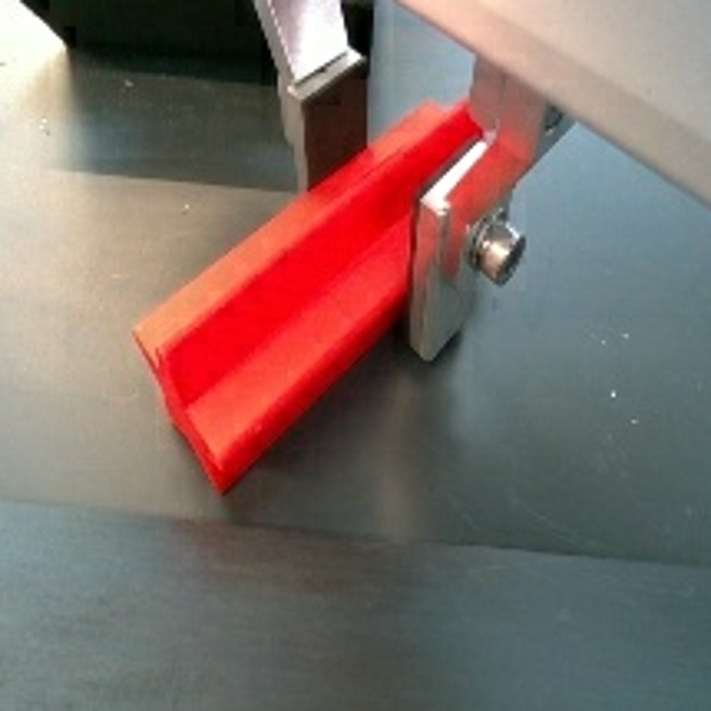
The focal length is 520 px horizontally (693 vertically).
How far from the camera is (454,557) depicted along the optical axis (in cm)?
10.2

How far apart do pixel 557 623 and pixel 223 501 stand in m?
0.075

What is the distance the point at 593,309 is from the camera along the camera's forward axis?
0.505 ft

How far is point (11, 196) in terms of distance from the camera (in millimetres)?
164

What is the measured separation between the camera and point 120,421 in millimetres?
131

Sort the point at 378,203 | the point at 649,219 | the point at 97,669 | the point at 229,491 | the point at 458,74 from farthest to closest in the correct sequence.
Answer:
the point at 458,74 → the point at 649,219 → the point at 378,203 → the point at 229,491 → the point at 97,669

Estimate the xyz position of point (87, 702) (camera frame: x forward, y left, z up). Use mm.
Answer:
(67, 35, -34)

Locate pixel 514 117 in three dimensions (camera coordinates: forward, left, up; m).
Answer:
(0.113, -0.035, 0.039)

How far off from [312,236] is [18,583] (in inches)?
3.26

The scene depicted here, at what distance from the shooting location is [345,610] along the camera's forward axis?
0.284 feet

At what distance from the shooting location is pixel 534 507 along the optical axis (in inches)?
4.93

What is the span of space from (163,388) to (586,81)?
10.1 centimetres

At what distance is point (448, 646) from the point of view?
0.082 meters

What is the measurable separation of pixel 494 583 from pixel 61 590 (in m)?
0.077

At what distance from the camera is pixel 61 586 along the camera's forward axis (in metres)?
0.087

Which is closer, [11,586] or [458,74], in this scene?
[11,586]

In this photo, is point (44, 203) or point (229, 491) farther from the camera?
point (44, 203)

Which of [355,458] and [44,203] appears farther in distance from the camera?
[44,203]

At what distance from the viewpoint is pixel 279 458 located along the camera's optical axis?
0.420 ft

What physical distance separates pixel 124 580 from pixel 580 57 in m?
0.093

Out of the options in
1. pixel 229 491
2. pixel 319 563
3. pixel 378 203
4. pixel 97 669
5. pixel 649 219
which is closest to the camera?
pixel 97 669

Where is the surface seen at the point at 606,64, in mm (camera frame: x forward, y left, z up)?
(64, -31, 27)

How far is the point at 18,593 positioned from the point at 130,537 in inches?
0.78
